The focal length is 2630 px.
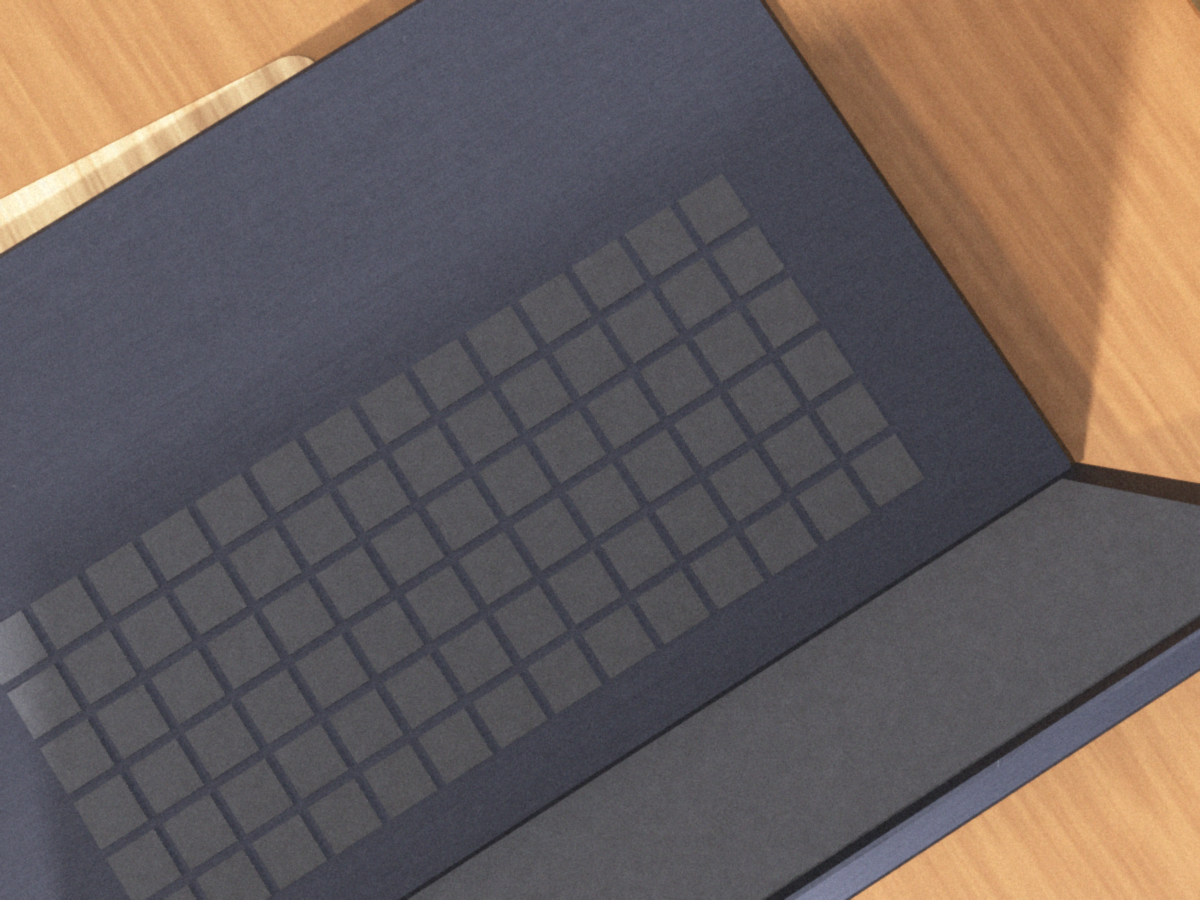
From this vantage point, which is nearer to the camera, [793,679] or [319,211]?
[793,679]

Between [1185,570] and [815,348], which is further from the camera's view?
[815,348]

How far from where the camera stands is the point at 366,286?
795 mm

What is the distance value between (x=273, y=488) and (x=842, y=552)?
17.0 centimetres

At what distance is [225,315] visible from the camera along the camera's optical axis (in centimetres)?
79.3

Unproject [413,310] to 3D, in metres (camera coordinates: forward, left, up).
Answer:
(0.793, 0.056, 0.042)

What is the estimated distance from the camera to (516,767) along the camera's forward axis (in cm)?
77.2

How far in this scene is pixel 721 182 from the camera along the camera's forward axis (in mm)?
799

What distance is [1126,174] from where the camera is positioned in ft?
2.668

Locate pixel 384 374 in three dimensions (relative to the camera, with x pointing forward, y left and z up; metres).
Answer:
(0.790, 0.065, 0.023)

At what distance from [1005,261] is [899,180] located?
4.1 cm

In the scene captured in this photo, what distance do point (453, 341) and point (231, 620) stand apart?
0.106 metres

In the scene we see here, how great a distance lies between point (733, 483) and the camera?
0.784m

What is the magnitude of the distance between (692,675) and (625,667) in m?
0.020

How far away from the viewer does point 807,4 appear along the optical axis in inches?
32.35

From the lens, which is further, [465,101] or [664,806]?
[465,101]

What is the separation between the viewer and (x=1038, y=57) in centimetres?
81.9
